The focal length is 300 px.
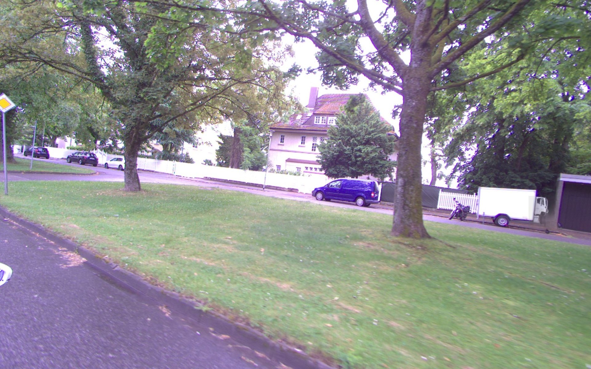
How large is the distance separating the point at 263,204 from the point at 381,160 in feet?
52.6

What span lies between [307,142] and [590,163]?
26307 millimetres

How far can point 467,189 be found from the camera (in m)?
22.6

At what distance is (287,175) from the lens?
31.6 metres

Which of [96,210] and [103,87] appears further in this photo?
[103,87]

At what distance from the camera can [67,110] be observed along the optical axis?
19.0 m

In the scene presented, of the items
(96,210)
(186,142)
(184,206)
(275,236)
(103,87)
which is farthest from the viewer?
(186,142)

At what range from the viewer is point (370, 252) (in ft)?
20.4

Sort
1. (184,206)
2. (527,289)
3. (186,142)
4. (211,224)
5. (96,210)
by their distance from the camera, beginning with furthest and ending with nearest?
(186,142)
(184,206)
(96,210)
(211,224)
(527,289)

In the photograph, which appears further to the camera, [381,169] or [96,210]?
[381,169]

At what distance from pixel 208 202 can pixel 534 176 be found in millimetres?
20561

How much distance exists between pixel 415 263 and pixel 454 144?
22512mm

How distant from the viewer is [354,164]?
26015mm

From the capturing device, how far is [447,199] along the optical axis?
22.2m

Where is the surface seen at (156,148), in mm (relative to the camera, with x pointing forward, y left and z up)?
(51774, 23890, 7278)

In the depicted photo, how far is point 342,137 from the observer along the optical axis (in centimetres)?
2568

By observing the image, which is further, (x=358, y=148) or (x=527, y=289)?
(x=358, y=148)

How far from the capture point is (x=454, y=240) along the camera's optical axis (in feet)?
28.3

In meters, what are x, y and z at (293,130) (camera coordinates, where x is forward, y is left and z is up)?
(35.91, 0.39, 7.10)

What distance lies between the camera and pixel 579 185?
20412mm

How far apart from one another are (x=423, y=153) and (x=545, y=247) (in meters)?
5.58

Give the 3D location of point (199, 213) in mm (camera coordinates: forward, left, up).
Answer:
(9847, 3168, -651)

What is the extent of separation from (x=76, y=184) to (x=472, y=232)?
658 inches
